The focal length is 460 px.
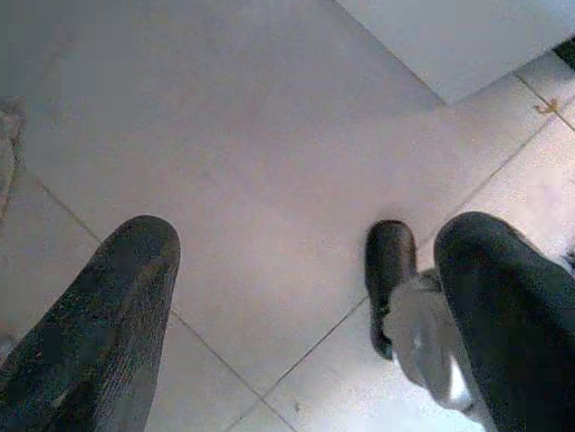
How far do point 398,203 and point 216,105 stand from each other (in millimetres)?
287

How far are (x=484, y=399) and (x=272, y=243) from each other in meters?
0.561

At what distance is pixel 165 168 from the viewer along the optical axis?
25.60 inches

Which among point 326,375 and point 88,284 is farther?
point 326,375

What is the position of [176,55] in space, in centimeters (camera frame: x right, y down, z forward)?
(-15.5, -22.6, 63.8)

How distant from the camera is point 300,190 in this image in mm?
636

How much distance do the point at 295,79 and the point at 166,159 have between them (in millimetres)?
212

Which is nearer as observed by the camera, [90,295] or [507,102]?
[90,295]

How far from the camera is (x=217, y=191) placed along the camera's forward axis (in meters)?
0.646

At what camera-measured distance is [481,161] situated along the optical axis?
0.621 metres

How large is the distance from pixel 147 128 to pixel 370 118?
1.026ft

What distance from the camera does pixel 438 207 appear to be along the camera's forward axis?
0.625 metres

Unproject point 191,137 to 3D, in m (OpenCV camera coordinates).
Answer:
(-0.136, -0.111, 0.644)

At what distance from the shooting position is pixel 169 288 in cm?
9.3

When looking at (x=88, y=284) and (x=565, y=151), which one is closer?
(x=88, y=284)

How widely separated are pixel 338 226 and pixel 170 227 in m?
0.545

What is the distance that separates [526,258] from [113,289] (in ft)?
0.229

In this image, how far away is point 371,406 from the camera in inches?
25.75

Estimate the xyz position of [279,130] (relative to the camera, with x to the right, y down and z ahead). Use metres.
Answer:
(-0.011, -0.119, 0.633)

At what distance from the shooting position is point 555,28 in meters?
0.333

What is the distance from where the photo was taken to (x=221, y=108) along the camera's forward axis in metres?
0.638
